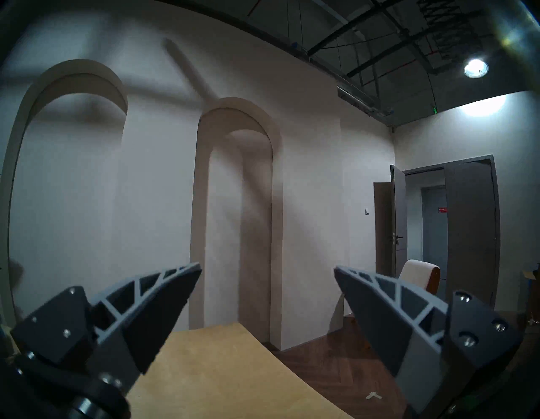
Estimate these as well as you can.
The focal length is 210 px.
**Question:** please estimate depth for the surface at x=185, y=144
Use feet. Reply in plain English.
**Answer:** Relative to the camera, the surface at x=185, y=144 sits at a depth of 4.7 ft.

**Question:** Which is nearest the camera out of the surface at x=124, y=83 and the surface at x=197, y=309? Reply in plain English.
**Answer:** Between the surface at x=197, y=309 and the surface at x=124, y=83, the nearer to the camera turns out to be the surface at x=124, y=83.

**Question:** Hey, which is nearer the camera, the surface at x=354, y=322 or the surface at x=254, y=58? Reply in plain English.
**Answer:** Checking the surface at x=354, y=322 against the surface at x=254, y=58, the one with less depth is the surface at x=254, y=58.

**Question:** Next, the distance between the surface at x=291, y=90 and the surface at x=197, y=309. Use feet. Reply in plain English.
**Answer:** Between the surface at x=291, y=90 and the surface at x=197, y=309, the distance is 7.3 ft.

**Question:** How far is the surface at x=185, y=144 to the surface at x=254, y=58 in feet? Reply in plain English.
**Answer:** The estimated distance from the surface at x=254, y=58 to the surface at x=185, y=144 is 3.8 ft.

